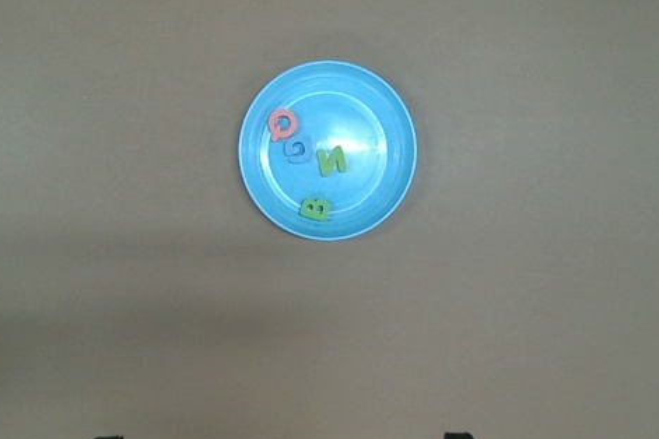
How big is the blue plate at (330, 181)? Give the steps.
True size ≈ 19.8 cm
Opposite edges: (328, 60), (328, 239)
Size in the image = 239 - 60 = 179 px
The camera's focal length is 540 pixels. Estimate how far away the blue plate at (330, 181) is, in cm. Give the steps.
Distance from the camera = focal length · true size / size in the image = 540 · 19.8 / 179 = 59.7 cm
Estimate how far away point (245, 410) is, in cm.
65.9
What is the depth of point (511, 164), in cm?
62.6
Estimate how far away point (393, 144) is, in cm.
61.3
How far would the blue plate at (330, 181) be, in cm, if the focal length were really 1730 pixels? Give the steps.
Distance from the camera = focal length · true size / size in the image = 1730 · 19.8 / 179 = 191.4 cm
